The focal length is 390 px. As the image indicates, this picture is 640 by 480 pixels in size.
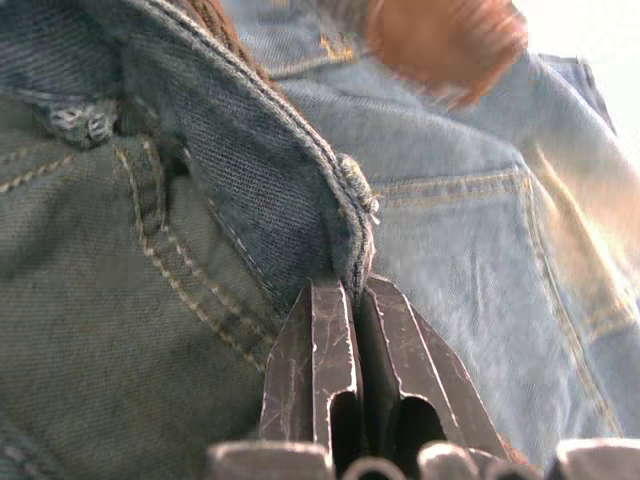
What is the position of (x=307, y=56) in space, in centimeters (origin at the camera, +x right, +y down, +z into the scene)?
(-0.5, -6.9, 14.8)

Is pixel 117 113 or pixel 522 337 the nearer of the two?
pixel 117 113

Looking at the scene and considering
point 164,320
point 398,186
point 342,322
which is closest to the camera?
point 342,322

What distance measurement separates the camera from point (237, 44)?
0.098 meters

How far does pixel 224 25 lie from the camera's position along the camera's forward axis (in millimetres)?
95

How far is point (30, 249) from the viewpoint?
8.2 cm

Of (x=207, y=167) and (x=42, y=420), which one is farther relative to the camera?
(x=207, y=167)

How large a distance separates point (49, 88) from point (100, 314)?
53 millimetres

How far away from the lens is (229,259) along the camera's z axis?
103 mm

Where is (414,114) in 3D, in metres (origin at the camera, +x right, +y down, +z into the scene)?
(0.040, -0.052, 0.163)

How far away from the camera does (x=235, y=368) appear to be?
10.0 cm

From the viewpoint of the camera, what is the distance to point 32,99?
88 millimetres

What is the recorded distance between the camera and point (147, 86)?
95 millimetres

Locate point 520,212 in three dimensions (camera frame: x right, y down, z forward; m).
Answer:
(0.093, -0.012, 0.180)

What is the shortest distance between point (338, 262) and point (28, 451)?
0.071m

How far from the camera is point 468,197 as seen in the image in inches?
6.56

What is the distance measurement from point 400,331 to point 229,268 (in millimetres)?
51

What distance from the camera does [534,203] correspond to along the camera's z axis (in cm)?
19.0

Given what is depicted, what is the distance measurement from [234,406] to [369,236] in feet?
0.177

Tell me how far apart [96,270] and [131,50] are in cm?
5.2

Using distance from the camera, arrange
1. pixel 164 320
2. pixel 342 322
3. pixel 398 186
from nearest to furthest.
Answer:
1. pixel 342 322
2. pixel 164 320
3. pixel 398 186

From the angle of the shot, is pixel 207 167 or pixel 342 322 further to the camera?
pixel 207 167

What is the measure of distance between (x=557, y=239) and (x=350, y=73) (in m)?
0.133
